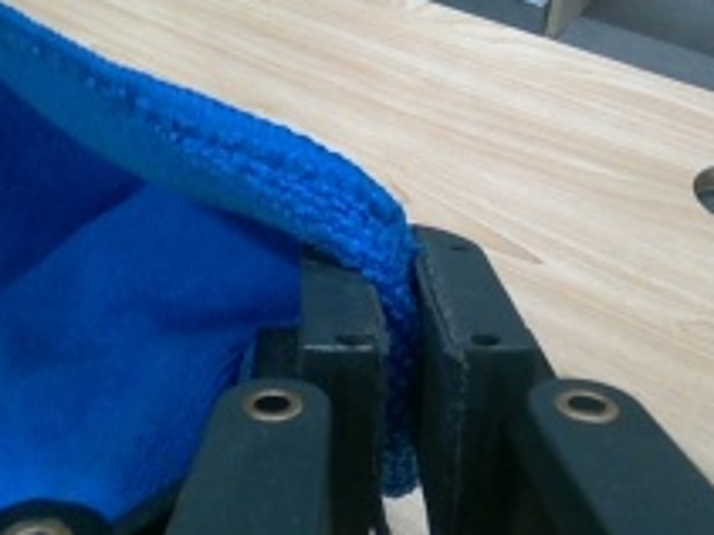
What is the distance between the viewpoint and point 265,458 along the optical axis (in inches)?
2.46

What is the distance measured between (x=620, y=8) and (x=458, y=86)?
4.636 feet

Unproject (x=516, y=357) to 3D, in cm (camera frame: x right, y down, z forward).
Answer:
(1.6, 0.9, 7.7)

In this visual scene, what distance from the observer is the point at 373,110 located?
42.9cm

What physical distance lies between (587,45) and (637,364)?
141.2cm

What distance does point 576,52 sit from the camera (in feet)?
1.548

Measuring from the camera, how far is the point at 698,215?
36.9 centimetres

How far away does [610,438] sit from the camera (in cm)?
6.6

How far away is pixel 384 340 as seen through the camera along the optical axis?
0.264 feet

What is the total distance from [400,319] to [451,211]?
27.8 centimetres

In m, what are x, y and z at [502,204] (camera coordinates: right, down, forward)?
(0.073, -0.032, 0.373)

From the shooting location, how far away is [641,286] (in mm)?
337

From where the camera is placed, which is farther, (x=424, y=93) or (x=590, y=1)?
(x=590, y=1)

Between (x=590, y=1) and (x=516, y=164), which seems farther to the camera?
(x=590, y=1)

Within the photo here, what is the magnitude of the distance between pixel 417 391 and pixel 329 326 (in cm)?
2.0

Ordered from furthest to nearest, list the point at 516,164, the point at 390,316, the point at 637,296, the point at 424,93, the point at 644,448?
the point at 424,93, the point at 516,164, the point at 637,296, the point at 390,316, the point at 644,448

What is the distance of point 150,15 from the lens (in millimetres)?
508
